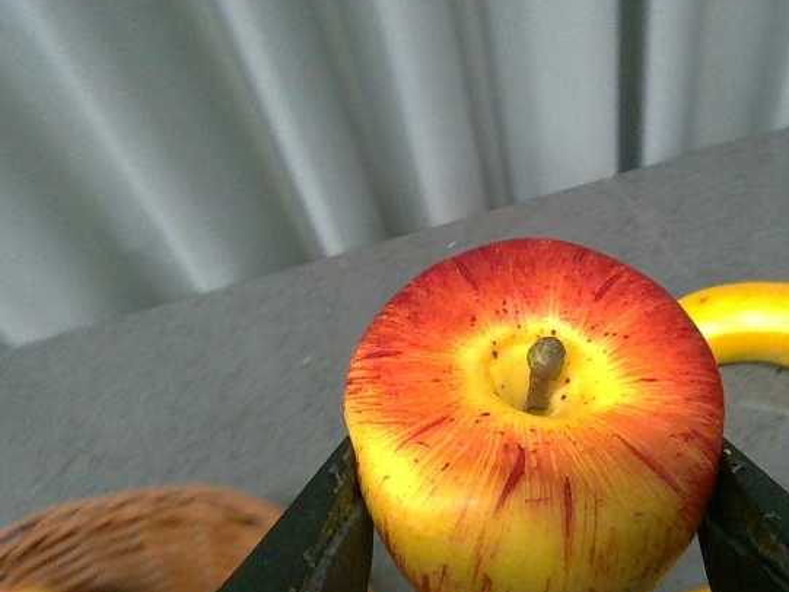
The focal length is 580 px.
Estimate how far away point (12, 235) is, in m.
0.386
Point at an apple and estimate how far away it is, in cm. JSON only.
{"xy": [533, 398], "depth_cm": 9.0}
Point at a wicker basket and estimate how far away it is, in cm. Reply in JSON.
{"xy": [150, 550], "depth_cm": 22.3}
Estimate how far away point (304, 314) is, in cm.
40.5
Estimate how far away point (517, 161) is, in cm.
48.0
